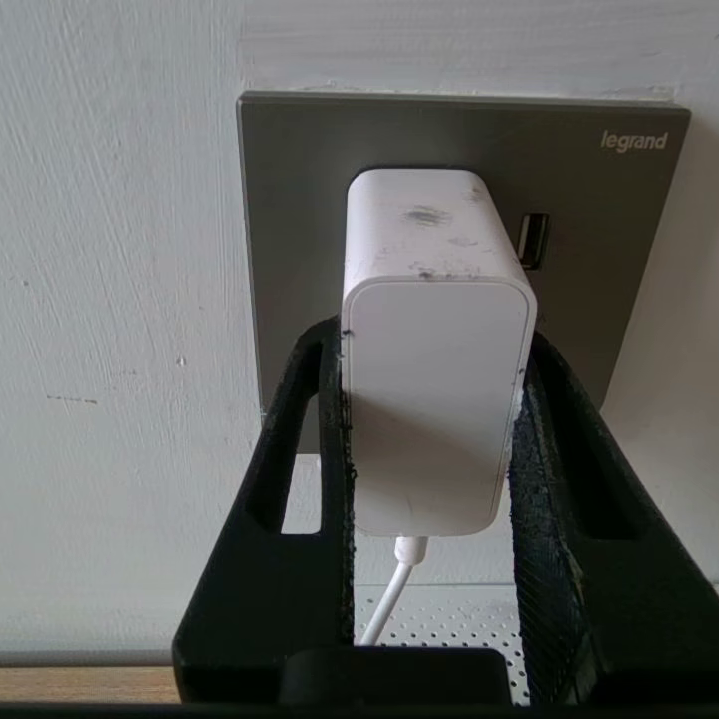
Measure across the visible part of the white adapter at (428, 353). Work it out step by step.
Real size ~ 3.0 cm
Opposite edges: (342, 353), (528, 353)
Apparent size = 528 - 342 = 186 px
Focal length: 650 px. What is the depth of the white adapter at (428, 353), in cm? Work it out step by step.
Distance = focal length * real size / apparent size = 650 * 3.0 / 186 = 10.5 cm
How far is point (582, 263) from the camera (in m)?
0.144
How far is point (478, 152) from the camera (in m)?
0.130
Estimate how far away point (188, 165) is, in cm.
13.7
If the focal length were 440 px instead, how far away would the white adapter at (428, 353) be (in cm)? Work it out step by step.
Distance = focal length * real size / apparent size = 440 * 3.0 / 186 = 7.1 cm
